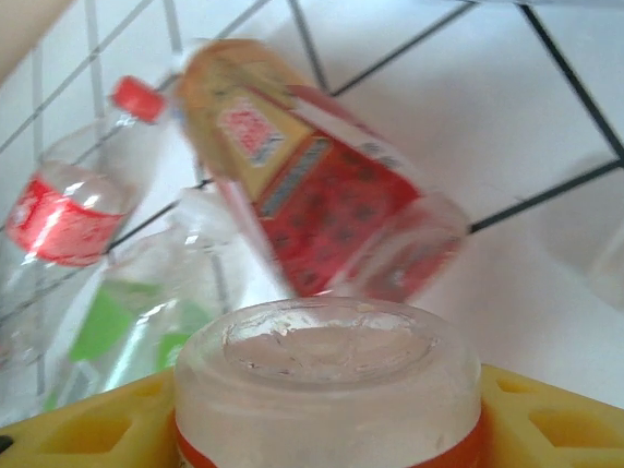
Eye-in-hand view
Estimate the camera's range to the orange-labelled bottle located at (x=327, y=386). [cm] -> about 6.6 centimetres
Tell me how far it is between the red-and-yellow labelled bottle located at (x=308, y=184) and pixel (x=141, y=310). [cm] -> about 10.8 centimetres
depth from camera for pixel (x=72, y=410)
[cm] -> about 7.2 centimetres
